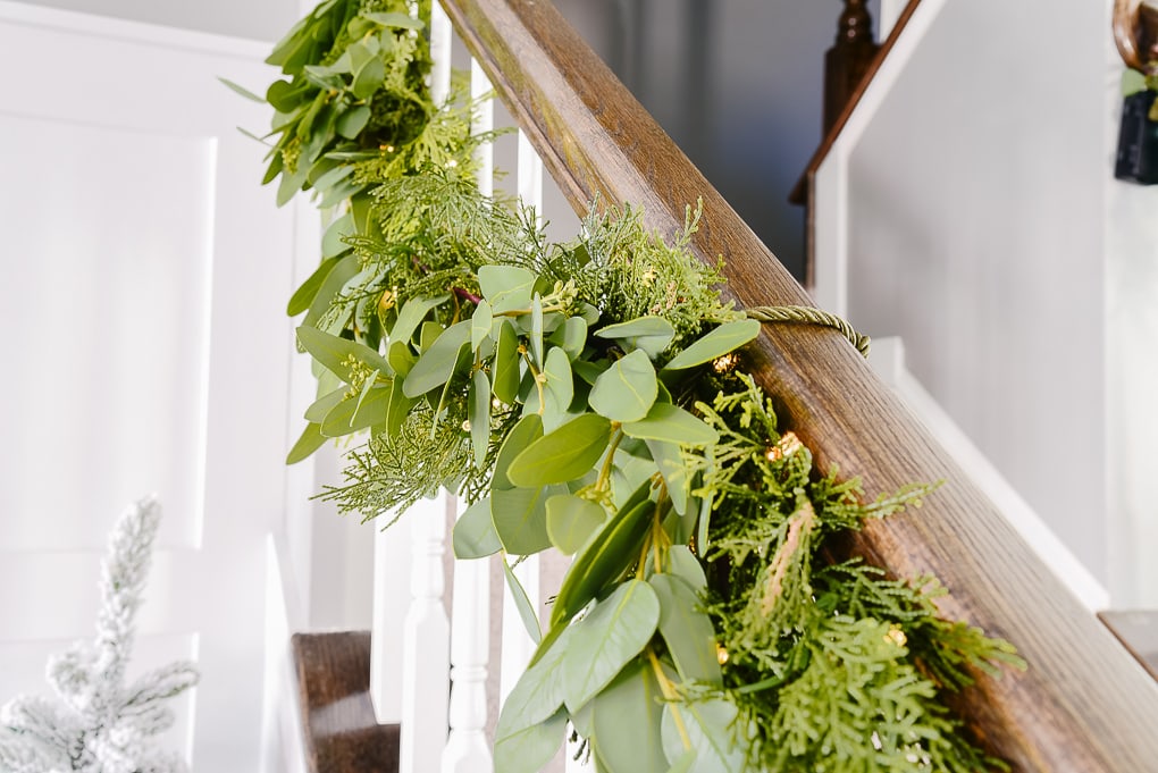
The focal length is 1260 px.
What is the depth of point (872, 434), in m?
0.590
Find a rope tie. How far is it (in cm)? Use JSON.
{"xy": [810, 319], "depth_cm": 65.4}
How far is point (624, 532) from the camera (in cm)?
59.1
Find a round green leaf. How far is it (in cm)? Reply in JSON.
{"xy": [604, 555], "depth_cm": 58.6}
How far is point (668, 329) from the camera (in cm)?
63.7
